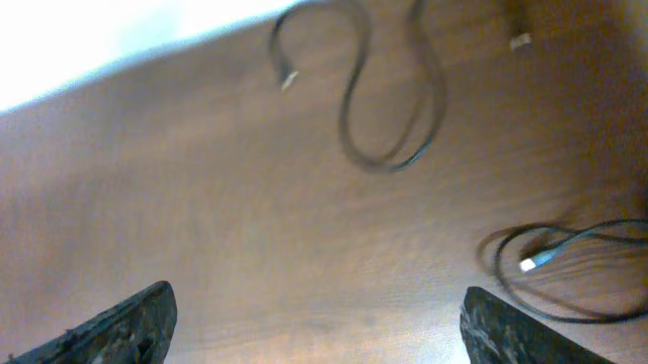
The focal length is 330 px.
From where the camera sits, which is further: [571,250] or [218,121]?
[218,121]

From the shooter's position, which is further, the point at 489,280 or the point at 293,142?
the point at 293,142

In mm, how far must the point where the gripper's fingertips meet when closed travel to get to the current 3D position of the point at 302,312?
332

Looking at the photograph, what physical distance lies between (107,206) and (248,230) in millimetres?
219

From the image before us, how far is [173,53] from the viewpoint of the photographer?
1.625 ft

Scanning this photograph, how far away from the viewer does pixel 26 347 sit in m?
0.45

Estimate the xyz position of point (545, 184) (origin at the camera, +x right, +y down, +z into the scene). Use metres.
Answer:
(0.261, 0.004, 0.380)

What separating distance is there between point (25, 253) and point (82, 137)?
0.19 m

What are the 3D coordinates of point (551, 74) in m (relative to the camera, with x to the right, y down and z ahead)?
(0.284, -0.131, 0.401)

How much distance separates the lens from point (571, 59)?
40.0cm

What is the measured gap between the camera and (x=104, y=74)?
1.601 ft

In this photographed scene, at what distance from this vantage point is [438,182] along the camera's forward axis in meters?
0.40

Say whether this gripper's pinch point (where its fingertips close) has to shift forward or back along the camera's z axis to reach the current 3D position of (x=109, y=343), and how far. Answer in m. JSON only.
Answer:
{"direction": "back", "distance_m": 0.028}

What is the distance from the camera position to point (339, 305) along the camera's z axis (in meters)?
0.40

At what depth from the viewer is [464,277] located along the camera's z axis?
14.85 inches

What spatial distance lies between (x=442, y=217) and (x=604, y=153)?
19.8cm

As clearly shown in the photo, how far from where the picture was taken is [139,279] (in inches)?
17.45

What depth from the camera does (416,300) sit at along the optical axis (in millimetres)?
381

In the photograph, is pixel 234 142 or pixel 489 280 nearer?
pixel 489 280

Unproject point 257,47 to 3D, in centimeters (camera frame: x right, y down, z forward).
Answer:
(-9.2, -19.4, 47.5)

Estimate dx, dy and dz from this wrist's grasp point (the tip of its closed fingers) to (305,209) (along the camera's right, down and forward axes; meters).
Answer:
(-0.020, 0.003, 0.327)

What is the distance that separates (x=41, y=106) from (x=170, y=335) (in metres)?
0.61

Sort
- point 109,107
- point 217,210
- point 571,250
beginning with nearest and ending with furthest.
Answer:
point 571,250
point 217,210
point 109,107

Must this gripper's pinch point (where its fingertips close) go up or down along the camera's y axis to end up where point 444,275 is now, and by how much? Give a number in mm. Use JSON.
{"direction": "down", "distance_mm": 76}

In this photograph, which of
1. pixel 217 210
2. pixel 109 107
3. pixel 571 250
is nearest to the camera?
pixel 571 250

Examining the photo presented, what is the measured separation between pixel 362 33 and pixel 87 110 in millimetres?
434

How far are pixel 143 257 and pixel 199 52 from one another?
30.8 centimetres
